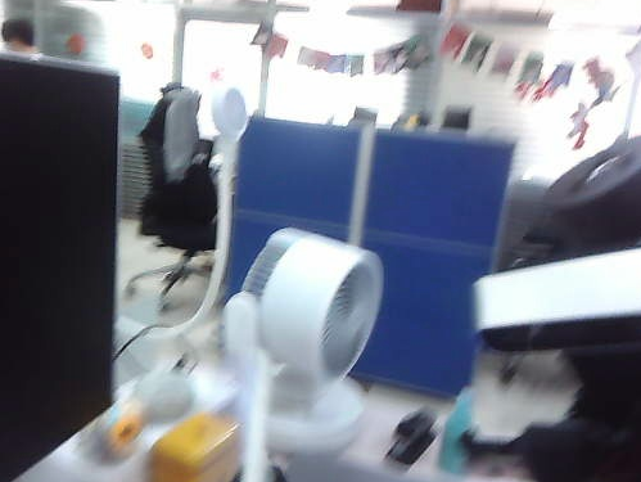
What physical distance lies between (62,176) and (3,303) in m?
0.106

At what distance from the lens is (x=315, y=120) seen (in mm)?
2793

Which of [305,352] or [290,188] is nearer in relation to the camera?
[305,352]

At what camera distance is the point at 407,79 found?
471.1 centimetres

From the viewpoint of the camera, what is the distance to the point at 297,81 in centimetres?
496.7

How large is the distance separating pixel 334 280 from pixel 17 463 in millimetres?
437

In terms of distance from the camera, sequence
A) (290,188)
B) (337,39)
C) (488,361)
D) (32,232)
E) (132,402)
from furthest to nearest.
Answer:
(337,39), (488,361), (290,188), (132,402), (32,232)

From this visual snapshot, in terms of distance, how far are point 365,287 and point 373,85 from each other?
415.8 cm

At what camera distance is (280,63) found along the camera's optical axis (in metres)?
4.987

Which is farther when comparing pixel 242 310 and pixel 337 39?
pixel 337 39

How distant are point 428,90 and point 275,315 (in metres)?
4.200

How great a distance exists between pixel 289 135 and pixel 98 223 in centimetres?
237.9

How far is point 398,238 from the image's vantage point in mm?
2677

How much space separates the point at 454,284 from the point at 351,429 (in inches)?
71.87

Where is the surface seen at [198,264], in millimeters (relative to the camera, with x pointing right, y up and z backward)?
(-844, -160, -4024)

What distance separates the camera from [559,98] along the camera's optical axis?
173.06 inches

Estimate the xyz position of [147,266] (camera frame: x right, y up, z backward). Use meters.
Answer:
(-1.242, -0.184, -4.170)

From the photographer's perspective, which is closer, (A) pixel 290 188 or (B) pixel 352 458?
(B) pixel 352 458

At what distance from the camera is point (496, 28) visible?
14.703 feet

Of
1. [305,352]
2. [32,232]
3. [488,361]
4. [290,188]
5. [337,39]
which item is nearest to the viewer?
[32,232]

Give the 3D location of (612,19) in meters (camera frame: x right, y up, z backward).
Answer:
(2.131, 1.615, -4.315)

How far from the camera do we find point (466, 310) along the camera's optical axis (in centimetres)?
259.6

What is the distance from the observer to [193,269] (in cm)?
402.1
